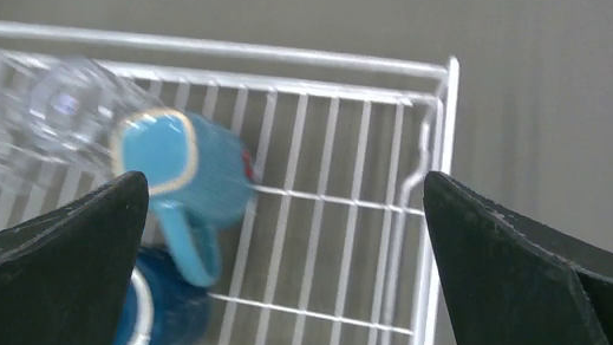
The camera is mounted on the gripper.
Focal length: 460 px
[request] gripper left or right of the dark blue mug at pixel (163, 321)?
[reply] Right
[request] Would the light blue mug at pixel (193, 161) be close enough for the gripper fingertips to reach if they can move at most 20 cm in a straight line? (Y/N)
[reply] Y
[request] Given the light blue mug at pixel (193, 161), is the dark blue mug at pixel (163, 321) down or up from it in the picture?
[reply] Down
